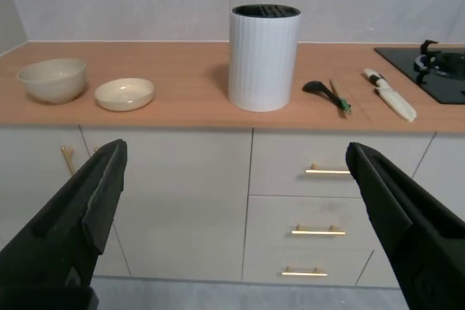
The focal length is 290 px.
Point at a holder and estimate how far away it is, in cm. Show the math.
Pixel: (263, 55)
Endpoints: (230, 57), (295, 58)
Size in pixels = √((295 − 230)² + (58 − 57)²) = 65 px
Actual size ≈ 12.7 cm
Distance from the camera = focal length × actual size ÷ size in pixels = 290 × 12.7 ÷ 65 = 56.7 cm
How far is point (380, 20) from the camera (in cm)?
99.1
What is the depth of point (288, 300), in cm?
103.8
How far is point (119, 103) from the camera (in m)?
0.607
